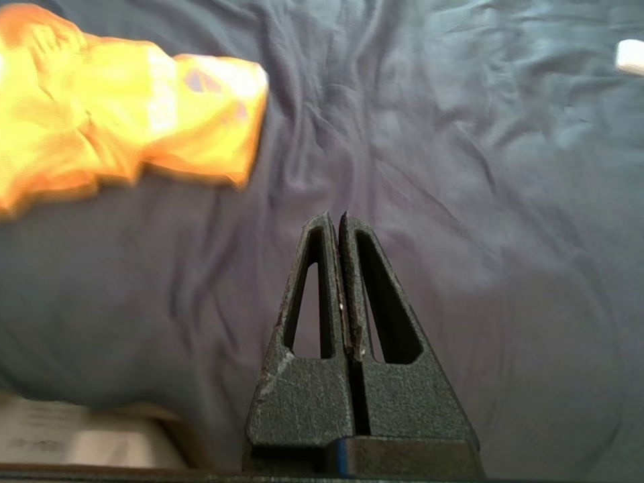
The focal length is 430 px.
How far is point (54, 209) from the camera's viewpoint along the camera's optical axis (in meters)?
0.363

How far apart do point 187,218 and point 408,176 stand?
0.199m

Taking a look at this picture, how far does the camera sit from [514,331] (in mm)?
336

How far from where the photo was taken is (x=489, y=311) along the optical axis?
1.117 ft

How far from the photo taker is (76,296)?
1.140 feet

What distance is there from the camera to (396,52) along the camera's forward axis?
537 mm

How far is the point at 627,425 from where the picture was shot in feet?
1.034

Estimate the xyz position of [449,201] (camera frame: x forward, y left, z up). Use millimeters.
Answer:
(384, -111, 35)

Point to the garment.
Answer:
[87,115]

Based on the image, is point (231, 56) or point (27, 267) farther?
point (231, 56)

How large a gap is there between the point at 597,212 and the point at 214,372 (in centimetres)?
36.1

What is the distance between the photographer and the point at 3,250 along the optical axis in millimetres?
348

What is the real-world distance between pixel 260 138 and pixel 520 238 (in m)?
0.250

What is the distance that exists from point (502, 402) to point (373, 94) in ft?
1.063

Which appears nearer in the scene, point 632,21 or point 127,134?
point 127,134

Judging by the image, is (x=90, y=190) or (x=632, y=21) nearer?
(x=90, y=190)

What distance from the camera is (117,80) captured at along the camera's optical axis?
0.388 metres

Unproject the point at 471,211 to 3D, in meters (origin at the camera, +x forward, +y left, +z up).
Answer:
(0.382, -0.129, 0.026)
